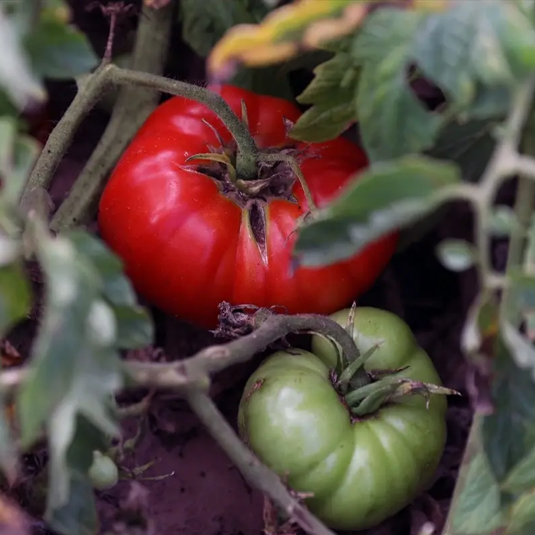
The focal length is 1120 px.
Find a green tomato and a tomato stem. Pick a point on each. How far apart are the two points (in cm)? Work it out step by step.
Green tomato: at (344, 441), depth ~ 33.5 cm
Tomato stem: at (202, 98), depth ~ 33.6 cm
Difference in the image plane ~ 11.1 cm
Depth difference = 33.6 - 33.5 = 0.1 cm
Distance = sqrt(difference in the image plane**2 + depth difference**2) = sqrt(11.1**2 + 0.1**2) = 11.1 cm
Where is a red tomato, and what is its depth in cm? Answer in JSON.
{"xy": [214, 227], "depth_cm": 36.5}
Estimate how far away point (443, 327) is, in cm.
41.4
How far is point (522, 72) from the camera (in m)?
0.255
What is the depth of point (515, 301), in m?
0.254
